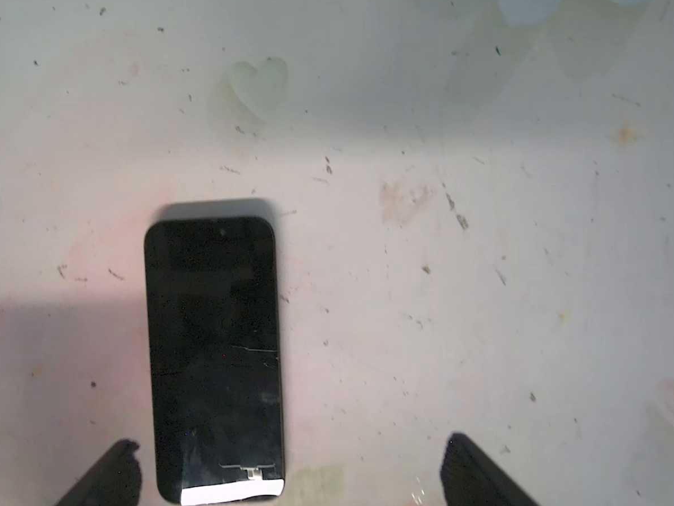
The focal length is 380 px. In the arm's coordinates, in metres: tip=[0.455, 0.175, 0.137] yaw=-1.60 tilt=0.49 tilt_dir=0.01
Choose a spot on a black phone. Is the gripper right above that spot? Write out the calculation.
Black phone: at (210, 259)
Going straight down, the gripper lands at: (286, 339)
Offset right in the image ≈ -0.041 m
Offset up in the image ≈ 0.043 m
Image right, in the arm's axes = (cos(yaw), sin(yaw)) = (cos(-1.60), sin(-1.60)) = (-0.029, -1.000)
Image up, in the arm's axes = (-sin(yaw), cos(yaw)) = (1.000, -0.029)
Move = offset right × image right + offset up × image up = -0.041 × (-0.029, -1.000) + 0.043 × (1.000, -0.029) = (0.044, 0.040) m
Target = tip + move = (0.455, 0.175) + (0.044, 0.040) = (0.499, 0.215) m
Length of the move = √(0.044² + 0.040²) = 0.059 m
Lined up (within 0.02 m)? 0.059 ≥ 0.02, so no
